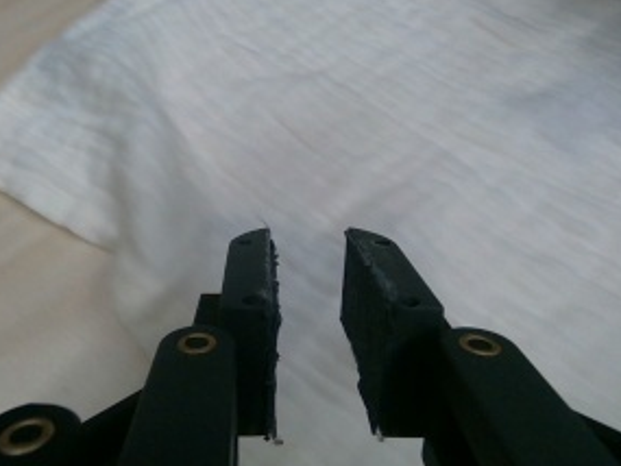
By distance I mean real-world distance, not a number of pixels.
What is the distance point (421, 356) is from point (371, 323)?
1.1cm

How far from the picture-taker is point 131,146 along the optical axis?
0.600 feet

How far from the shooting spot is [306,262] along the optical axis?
170 millimetres

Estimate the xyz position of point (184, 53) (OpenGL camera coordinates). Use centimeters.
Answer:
(-5.7, 8.0, -20.8)

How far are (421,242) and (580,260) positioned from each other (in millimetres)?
59

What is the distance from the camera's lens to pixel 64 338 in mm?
147

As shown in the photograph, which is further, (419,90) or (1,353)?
(419,90)

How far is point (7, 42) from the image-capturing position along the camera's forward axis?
7.89 inches

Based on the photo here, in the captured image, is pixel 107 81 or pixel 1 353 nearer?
pixel 1 353

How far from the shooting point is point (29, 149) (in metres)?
0.177

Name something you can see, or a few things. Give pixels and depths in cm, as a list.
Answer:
- cloth [463,131]: 20.5 cm

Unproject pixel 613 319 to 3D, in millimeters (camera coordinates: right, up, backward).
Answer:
(105, -30, -174)

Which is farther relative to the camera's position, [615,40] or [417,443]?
[615,40]

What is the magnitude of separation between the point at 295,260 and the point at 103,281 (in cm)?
6.7

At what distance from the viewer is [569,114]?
8.50 inches

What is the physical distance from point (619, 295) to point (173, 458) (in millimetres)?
180

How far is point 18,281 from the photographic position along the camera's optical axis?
15.3cm

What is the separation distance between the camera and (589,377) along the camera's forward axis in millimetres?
164
